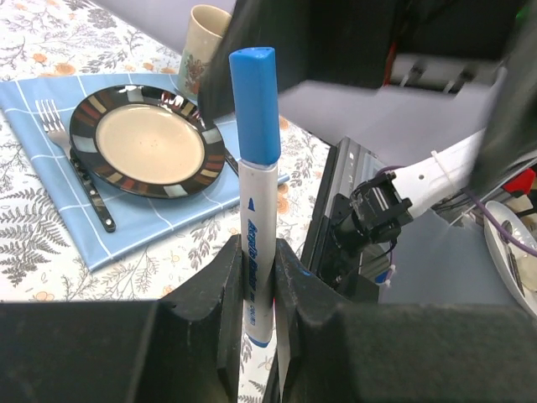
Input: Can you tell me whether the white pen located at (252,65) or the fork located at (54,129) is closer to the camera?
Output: white pen
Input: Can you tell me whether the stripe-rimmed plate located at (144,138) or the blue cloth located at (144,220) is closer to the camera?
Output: blue cloth
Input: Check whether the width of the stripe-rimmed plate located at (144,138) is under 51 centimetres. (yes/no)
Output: Yes.
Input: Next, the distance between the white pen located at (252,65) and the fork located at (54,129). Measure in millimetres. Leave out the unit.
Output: 468
